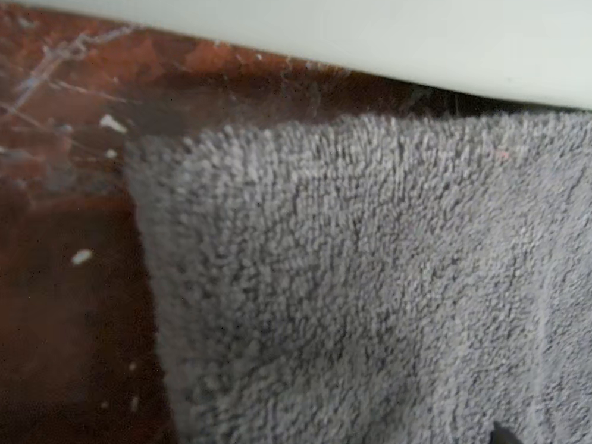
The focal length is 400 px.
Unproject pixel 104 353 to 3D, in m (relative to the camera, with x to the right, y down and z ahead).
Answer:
(-0.039, 0.025, 0.089)

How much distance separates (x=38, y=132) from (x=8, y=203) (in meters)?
0.01

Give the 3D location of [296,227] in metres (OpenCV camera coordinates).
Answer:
(0.001, 0.001, 0.088)

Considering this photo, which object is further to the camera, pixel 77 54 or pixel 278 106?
pixel 278 106

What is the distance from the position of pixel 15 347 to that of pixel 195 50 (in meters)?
0.07

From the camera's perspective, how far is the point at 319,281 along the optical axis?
92 mm

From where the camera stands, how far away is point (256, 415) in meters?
0.09

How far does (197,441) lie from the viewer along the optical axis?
79 millimetres

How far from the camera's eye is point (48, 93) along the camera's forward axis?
0.272 ft

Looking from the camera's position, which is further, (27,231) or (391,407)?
(391,407)

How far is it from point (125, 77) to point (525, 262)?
127mm

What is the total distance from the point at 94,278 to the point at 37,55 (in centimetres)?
4.1

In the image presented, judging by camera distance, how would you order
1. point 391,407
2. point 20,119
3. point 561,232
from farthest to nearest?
point 561,232 > point 391,407 > point 20,119

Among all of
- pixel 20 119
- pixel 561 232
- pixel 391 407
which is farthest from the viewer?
pixel 561 232

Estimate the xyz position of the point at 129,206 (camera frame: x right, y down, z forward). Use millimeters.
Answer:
(-35, -3, 91)

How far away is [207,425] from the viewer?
79mm

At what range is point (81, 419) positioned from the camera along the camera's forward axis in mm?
87

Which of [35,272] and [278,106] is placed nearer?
[35,272]

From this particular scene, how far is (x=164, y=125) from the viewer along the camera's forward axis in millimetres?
94

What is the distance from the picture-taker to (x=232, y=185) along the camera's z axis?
8.0 centimetres

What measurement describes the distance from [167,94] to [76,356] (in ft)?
0.18

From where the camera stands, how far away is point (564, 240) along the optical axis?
0.14 meters
